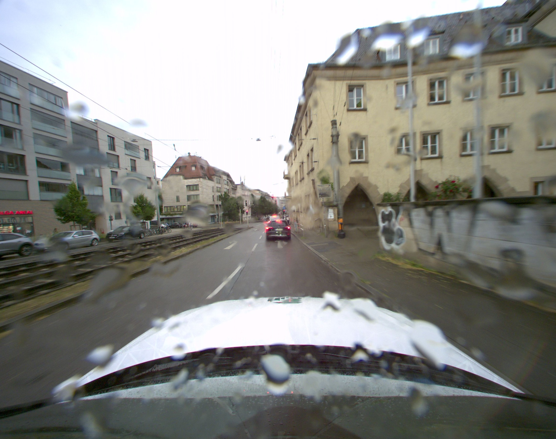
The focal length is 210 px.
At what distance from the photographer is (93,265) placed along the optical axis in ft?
27.3

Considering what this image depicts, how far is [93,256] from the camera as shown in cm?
1038

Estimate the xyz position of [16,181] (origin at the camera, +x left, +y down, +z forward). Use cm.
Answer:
(3004, -417, 2352)

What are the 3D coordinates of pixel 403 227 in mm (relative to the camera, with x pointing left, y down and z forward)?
(-3508, 265, 5997)

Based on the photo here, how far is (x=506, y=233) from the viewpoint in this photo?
3.36 meters

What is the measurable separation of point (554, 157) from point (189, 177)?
7043 centimetres

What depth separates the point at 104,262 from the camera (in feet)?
29.0

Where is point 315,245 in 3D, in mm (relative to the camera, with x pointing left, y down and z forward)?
(-1831, 1476, 11306)

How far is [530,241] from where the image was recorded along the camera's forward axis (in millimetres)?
3047

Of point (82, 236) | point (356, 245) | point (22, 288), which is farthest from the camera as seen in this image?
point (82, 236)

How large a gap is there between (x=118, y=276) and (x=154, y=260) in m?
2.09

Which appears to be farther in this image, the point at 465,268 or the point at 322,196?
the point at 322,196

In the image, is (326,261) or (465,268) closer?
(465,268)

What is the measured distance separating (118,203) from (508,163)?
160 feet

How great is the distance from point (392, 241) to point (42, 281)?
10.7 m

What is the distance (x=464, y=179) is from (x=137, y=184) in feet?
157

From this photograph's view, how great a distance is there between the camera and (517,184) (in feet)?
48.4

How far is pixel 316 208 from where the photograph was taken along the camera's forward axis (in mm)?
18893

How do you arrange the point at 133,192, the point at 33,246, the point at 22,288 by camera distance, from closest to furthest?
the point at 22,288 < the point at 33,246 < the point at 133,192

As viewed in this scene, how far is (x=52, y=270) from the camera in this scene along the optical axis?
763 cm

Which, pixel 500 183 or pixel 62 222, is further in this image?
pixel 62 222

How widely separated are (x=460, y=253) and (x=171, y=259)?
880 centimetres

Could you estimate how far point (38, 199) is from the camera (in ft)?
82.8
